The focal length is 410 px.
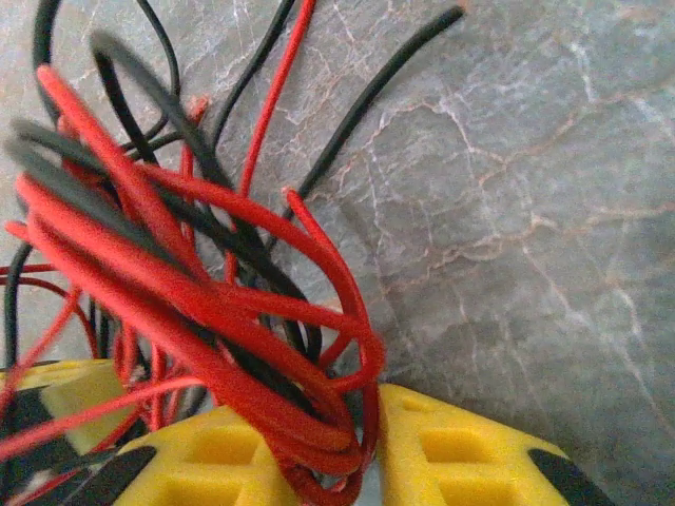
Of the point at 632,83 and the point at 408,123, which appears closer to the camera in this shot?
the point at 632,83

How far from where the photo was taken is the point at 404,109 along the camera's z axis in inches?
3.81

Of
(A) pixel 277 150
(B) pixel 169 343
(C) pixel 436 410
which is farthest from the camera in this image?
(A) pixel 277 150

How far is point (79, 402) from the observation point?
0.143 m

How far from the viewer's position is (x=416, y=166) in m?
0.094

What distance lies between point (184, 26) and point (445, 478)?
181mm

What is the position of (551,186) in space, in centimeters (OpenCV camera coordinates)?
(3.9, -1.2, 7.6)

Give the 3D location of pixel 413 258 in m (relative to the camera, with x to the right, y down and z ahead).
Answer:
(0.016, 0.002, 0.094)

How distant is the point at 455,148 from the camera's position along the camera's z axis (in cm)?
8.8

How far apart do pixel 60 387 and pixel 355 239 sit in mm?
117

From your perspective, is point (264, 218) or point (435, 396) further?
point (435, 396)

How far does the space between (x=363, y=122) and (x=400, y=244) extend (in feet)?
0.108

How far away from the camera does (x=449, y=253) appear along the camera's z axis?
88 mm

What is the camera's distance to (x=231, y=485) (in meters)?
0.057

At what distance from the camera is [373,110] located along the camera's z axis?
102mm

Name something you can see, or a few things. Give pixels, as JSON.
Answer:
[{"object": "cables", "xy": [211, 307]}]

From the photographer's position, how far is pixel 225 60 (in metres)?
0.145
